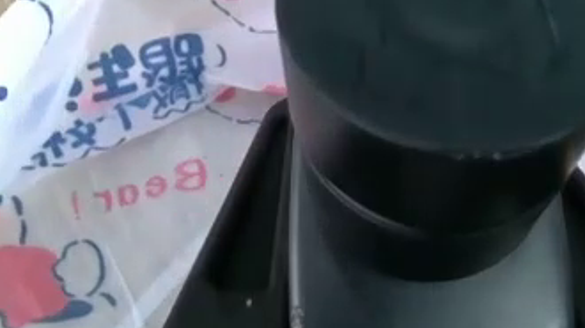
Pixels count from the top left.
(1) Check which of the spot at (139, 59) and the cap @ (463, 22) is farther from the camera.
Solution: the spot at (139, 59)
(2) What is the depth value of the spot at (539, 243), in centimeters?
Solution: approximately 7 centimeters
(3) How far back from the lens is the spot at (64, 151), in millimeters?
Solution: approximately 277 millimeters
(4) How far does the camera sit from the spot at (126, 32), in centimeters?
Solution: approximately 28 centimeters
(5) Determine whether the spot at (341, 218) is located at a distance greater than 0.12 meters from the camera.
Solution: no
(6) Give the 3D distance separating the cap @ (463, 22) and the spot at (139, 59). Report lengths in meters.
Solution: approximately 0.26 meters
